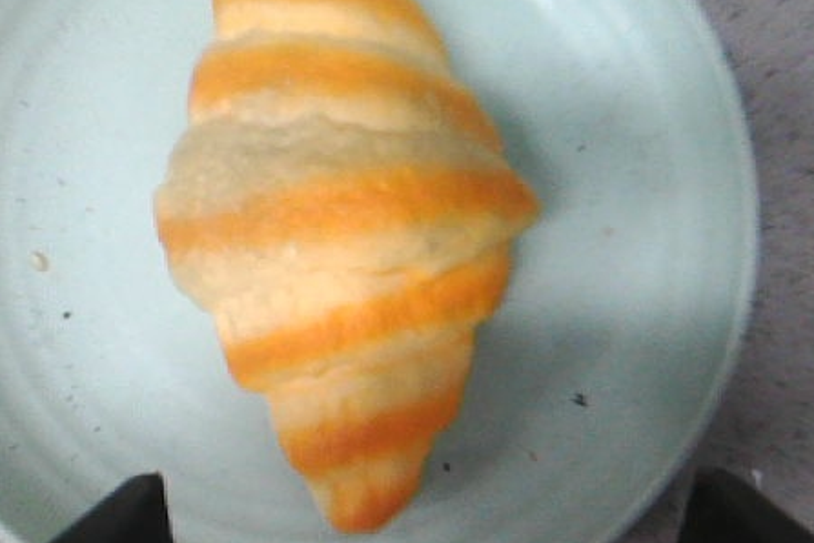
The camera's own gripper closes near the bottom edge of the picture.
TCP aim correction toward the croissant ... 1.8 cm to the left / 2.8 cm up
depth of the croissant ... 16.9 cm
